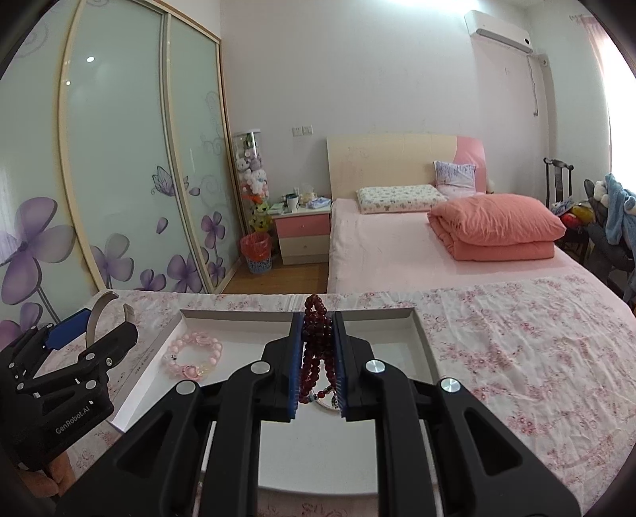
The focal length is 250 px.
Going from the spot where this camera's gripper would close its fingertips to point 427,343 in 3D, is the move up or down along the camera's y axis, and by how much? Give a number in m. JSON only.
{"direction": "down", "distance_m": 0.050}

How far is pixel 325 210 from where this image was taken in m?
1.869

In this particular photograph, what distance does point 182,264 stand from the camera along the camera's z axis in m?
1.390

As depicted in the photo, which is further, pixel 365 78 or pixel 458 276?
pixel 365 78

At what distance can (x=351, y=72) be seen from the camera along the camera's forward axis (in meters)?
1.655

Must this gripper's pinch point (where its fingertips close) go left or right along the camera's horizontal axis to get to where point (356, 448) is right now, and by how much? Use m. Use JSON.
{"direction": "right", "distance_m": 0.032}

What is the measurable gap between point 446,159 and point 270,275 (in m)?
1.839

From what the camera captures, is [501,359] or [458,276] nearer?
[501,359]

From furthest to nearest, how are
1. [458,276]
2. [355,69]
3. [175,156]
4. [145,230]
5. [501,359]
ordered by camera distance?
[355,69] > [175,156] > [145,230] > [458,276] > [501,359]

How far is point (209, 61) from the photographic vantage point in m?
1.464

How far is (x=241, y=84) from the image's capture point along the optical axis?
175.5 cm

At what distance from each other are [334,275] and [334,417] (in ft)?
2.864

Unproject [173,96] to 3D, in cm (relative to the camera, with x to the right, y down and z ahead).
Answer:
(-93.9, -105.4, 114.0)

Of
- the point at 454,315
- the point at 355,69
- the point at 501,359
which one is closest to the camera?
the point at 501,359

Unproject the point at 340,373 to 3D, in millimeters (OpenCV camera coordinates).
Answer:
(8, 38, 75)

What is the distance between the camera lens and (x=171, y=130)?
1162 mm

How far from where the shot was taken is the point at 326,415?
0.639ft

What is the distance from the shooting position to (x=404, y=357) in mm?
245

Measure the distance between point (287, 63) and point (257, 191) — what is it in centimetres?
122.4

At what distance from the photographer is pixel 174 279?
1.295 metres

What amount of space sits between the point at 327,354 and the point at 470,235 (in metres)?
1.033

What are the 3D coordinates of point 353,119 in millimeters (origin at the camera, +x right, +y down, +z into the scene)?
(313, -1182, 1850)

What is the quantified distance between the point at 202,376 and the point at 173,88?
5.694 ft

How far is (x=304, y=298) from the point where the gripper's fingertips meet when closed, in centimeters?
25.2

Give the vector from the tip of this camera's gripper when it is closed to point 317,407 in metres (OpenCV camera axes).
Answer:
(-0.001, 0.107, 0.075)

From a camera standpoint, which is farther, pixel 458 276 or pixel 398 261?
pixel 398 261

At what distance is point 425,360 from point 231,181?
2203mm
